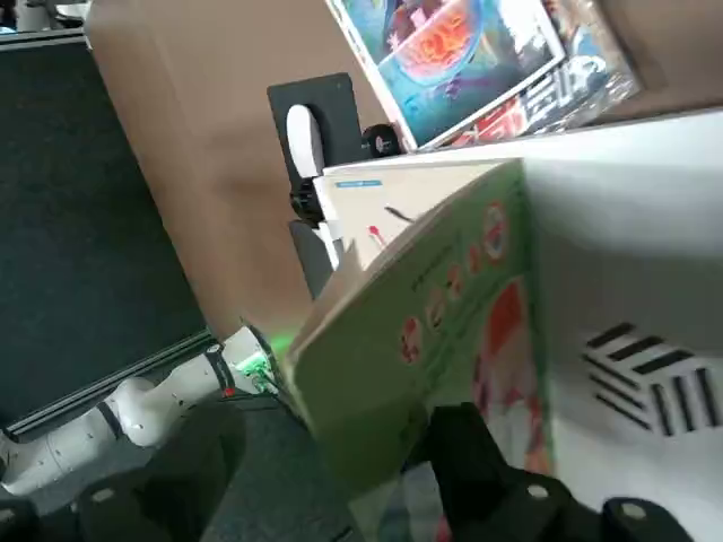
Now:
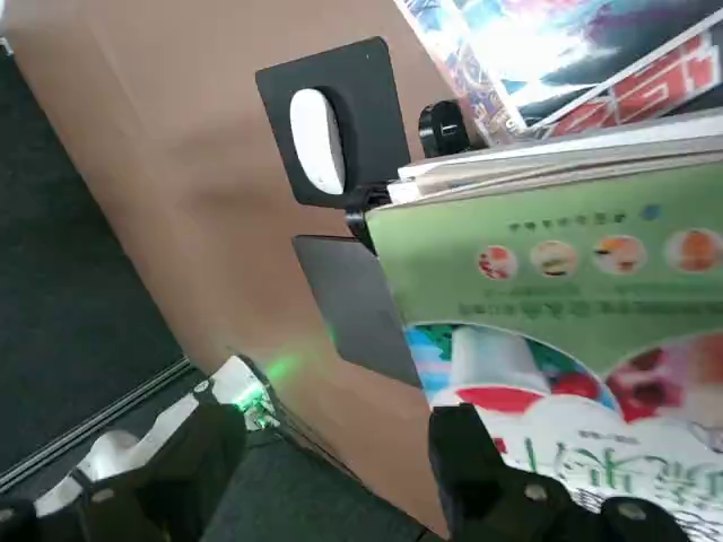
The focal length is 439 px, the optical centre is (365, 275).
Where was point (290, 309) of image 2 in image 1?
[288, 285]
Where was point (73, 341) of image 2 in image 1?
[113, 301]
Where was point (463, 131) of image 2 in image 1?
[396, 146]
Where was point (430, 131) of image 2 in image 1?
[368, 145]
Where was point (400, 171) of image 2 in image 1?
[324, 170]
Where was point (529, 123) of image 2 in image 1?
[419, 145]
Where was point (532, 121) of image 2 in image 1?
[421, 143]
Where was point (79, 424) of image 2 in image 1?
[110, 374]
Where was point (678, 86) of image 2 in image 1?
[508, 129]
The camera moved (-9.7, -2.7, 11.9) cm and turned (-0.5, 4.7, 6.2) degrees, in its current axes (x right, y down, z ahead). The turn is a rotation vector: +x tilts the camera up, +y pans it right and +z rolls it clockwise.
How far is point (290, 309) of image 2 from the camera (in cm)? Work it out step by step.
Match in image 1: (288, 285)
Lens distortion: small
Without the rotation = (288, 285) rotated by (0.5, -4.7, -6.2) degrees = (252, 292)
Disparity in x = 252 - 290 = -38 px
Pixels from centre = 252 - 365 = -113 px
Depth = (focal length * move right - pixels from centre * move ahead) / disparity = (439 * (-9.7) - (-113) * 11.9) / (-38) = (-4258.3 - (-1344.7)) / (-38) = -2913.6 / (-38) = 76.7 cm
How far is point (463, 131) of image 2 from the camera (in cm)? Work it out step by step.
Match in image 1: (396, 146)
Lens distortion: small
Without the rotation = (396, 146) rotated by (0.5, -4.7, -6.2) degrees = (346, 141)
Disparity in x = 346 - 463 = -117 px
Pixels from centre = 346 - 365 = -19 px
Depth = (focal length * move right - pixels from centre * move ahead) / disparity = (439 * (-9.7) - (-19) * 11.9) / (-117) = (-4258.3 - (-226.1)) / (-117) = -4032.2 / (-117) = 34.5 cm
